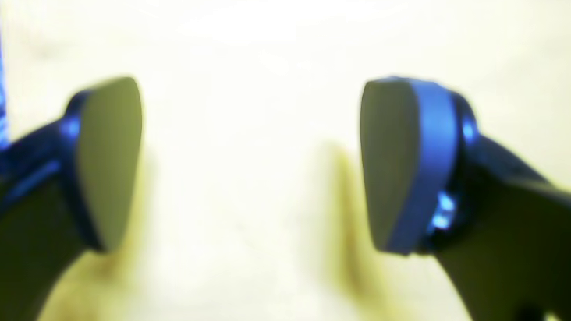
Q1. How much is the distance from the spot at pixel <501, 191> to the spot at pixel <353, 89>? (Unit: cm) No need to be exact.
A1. Approximately 9 cm.

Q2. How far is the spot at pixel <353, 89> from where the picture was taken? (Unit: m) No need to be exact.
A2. It's 0.16 m away.

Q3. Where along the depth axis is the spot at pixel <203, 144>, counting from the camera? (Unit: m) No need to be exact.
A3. 0.15 m.

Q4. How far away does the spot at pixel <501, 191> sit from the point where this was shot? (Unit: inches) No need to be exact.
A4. Maybe 3 in.

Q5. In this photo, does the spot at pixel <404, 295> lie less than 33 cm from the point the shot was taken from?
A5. yep

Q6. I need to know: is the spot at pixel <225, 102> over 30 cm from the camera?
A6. nope

